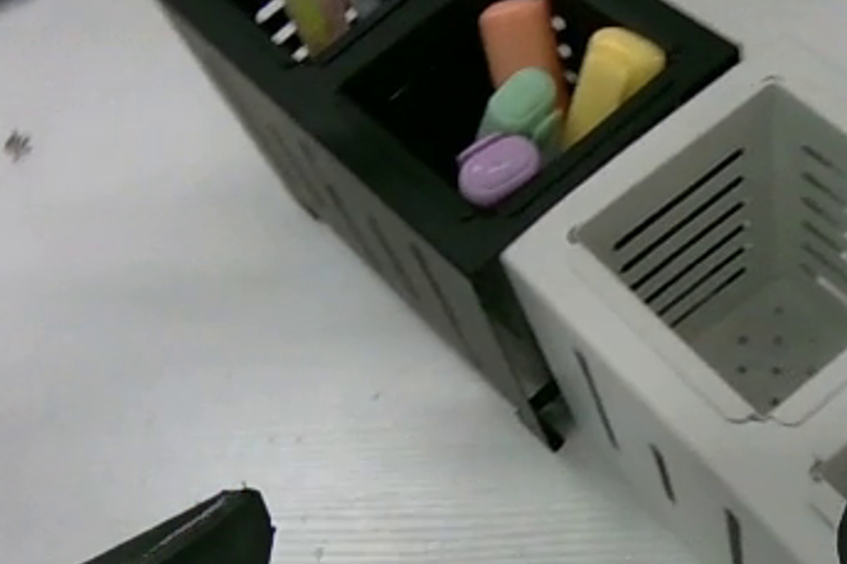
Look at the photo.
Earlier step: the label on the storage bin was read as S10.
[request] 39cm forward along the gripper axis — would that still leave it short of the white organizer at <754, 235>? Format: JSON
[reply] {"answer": false}
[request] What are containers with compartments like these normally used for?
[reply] Storing and sorting small items
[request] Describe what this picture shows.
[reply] A black organizer holding several pastel-coloured items sits next to a white organizer with an empty compartment on a pale surface.
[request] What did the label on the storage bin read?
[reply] The label on the storage bin read S10.
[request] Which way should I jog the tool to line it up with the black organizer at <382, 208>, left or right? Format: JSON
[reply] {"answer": "left"}
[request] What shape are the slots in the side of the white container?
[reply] Long and narrow
